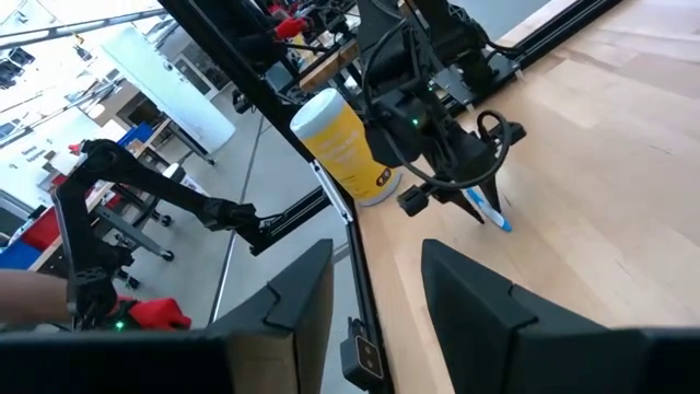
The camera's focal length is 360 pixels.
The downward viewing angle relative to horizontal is 30 deg.
